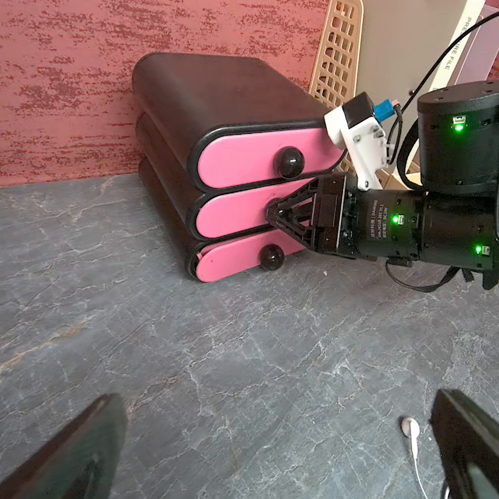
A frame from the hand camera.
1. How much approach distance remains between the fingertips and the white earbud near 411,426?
Something like 128 mm.
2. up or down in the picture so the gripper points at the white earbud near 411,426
Shift down.
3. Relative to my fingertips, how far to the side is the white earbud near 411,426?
Estimate: 123 mm right.
